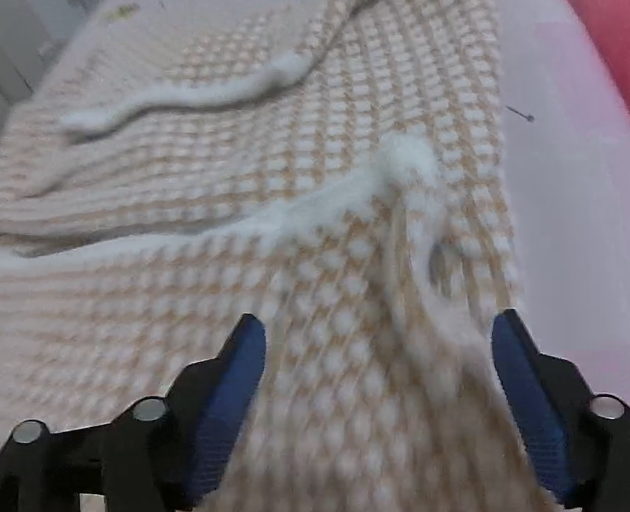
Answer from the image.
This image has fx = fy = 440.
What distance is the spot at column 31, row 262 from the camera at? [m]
Estimated at 0.216 m.

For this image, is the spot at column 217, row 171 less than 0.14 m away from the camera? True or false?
False.

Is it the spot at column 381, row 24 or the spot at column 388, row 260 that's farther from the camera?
The spot at column 381, row 24.

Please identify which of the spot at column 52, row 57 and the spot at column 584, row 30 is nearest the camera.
Pretty sure it's the spot at column 584, row 30.

